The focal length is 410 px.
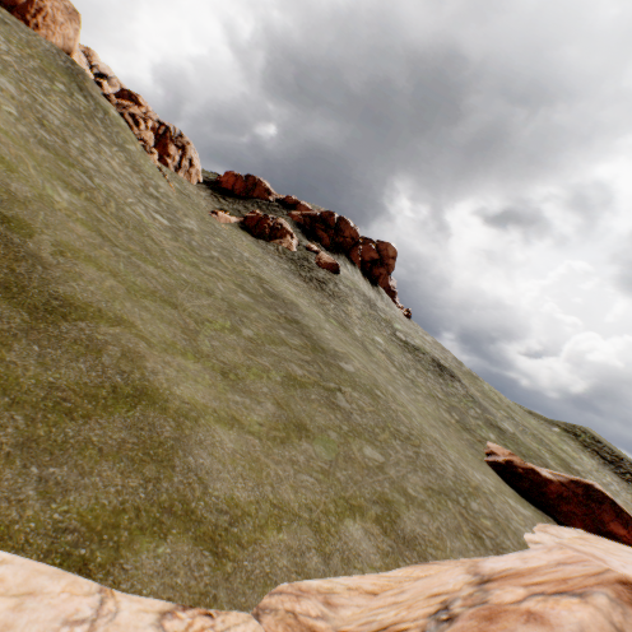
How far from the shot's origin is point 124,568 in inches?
275

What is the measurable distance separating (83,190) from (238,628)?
1887 centimetres

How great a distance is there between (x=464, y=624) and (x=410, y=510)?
881cm

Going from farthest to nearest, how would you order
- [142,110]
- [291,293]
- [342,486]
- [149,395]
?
[142,110]
[291,293]
[342,486]
[149,395]

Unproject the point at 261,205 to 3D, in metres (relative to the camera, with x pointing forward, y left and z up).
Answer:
(52.49, 6.97, 14.53)

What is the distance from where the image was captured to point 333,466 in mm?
13851

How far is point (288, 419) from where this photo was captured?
582 inches

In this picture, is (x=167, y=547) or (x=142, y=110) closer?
(x=167, y=547)

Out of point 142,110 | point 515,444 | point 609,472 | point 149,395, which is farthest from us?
point 609,472

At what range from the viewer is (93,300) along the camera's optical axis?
12.3 m

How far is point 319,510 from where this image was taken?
37.6ft

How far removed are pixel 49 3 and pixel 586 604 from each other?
5466 centimetres

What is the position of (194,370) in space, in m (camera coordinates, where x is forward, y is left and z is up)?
(13.48, 3.87, -1.68)

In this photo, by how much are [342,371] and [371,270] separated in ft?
137

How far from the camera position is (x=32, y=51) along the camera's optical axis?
29.9 meters

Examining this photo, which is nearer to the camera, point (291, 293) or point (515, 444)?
point (291, 293)

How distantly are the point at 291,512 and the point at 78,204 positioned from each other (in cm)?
1509

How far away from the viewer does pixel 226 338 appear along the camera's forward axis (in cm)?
1757

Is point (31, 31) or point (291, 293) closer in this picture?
point (291, 293)

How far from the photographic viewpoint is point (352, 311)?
3851 cm

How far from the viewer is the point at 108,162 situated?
26.3 meters

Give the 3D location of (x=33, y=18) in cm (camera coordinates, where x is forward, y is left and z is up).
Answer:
(3631, 2579, 2733)

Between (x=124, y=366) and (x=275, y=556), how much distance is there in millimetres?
5832
